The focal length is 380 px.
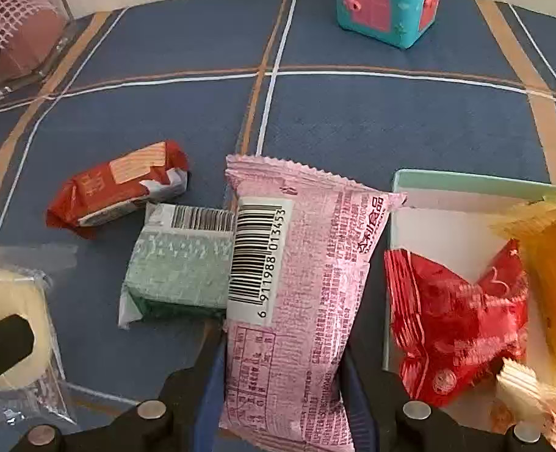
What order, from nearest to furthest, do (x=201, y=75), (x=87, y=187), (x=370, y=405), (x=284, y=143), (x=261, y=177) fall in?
1. (x=370, y=405)
2. (x=261, y=177)
3. (x=87, y=187)
4. (x=284, y=143)
5. (x=201, y=75)

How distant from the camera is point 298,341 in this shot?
10.2 cm

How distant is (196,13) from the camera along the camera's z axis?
32.2cm

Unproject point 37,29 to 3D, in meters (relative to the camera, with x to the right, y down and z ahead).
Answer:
(-0.244, -0.203, 0.286)

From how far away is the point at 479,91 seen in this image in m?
0.229

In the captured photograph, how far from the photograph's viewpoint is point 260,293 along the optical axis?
107 mm

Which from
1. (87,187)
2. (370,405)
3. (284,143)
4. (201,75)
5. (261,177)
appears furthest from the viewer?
(201,75)

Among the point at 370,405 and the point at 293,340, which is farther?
the point at 293,340

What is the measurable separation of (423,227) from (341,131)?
0.259 feet

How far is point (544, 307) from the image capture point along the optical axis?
0.149 meters

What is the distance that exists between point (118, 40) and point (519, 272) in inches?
14.93

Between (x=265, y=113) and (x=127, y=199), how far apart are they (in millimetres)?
106

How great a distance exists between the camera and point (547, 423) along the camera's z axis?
0.088 meters

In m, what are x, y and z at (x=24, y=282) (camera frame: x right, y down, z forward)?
(-0.111, 0.024, 0.136)

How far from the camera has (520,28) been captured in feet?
0.901

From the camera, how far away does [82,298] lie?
192mm

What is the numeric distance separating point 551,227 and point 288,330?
132 millimetres

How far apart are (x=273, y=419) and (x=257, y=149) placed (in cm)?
15.9

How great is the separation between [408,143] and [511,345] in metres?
0.139

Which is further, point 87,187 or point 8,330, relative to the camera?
point 87,187

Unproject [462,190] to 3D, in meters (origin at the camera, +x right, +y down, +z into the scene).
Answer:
(0.094, -0.019, 0.175)

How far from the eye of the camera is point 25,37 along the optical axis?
0.890ft

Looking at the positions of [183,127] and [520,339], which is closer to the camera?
[520,339]
